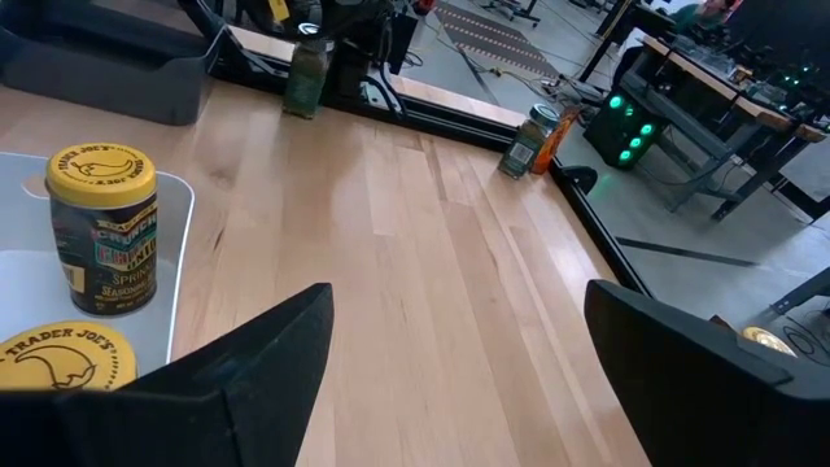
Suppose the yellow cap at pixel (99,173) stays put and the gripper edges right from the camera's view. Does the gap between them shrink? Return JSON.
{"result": "no"}
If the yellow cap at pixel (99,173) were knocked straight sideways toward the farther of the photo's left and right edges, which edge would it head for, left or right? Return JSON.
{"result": "right"}
